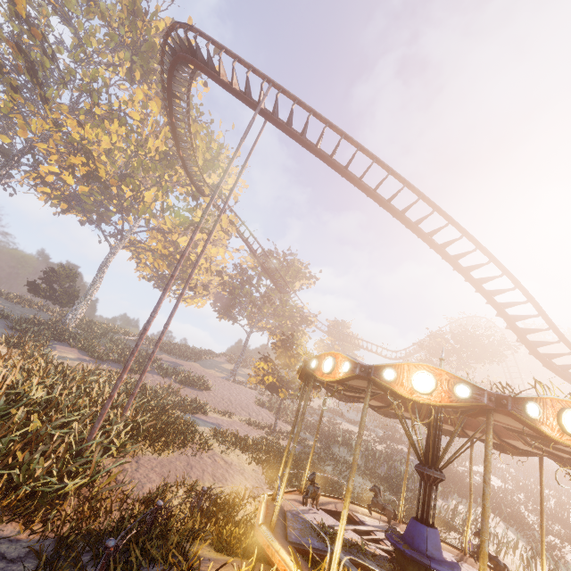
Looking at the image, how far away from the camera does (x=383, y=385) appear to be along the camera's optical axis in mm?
5273

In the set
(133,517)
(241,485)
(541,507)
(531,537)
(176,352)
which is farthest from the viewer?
(176,352)

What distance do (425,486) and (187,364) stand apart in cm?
3562

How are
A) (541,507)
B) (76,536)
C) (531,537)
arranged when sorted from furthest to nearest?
(531,537) > (541,507) > (76,536)

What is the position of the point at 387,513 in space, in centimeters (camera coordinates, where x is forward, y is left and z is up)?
(917, -328, -732)

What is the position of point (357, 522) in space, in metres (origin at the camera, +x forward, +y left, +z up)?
(8.96, -2.25, -7.43)

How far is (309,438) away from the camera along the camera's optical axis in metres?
23.4

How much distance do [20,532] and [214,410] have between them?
1778 centimetres

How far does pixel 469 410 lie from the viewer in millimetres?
5148

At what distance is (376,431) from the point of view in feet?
115

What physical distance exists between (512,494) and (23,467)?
3739 cm

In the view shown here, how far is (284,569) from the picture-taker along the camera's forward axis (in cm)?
491

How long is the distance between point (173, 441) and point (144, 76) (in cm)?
4146

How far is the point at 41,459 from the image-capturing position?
650cm

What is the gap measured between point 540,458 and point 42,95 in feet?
126

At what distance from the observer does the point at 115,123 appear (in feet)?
101

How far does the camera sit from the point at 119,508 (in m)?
6.75

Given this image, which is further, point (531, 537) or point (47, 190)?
point (47, 190)

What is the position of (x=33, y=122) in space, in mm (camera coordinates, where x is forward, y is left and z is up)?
(26406, 23312, 15060)

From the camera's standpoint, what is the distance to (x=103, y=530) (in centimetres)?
559

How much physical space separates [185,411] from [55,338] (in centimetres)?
1661

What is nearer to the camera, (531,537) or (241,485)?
(241,485)

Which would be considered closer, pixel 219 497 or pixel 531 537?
pixel 219 497
